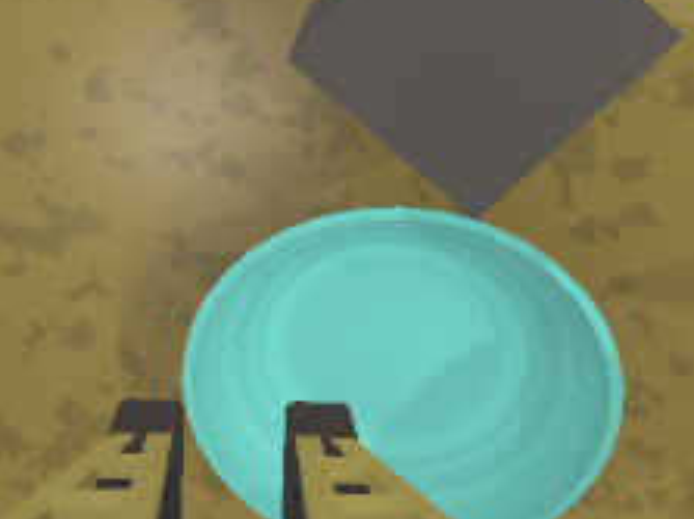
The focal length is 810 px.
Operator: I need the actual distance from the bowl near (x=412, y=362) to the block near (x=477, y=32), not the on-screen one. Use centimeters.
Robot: 12
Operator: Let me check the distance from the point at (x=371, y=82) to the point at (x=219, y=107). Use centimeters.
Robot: 7
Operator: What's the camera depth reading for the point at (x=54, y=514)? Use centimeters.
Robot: 8
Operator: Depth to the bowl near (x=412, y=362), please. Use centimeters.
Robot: 24
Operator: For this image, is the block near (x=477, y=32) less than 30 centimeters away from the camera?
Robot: yes
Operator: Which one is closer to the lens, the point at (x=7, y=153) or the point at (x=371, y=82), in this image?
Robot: point at (x=371, y=82)
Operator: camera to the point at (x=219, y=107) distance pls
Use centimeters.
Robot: 21
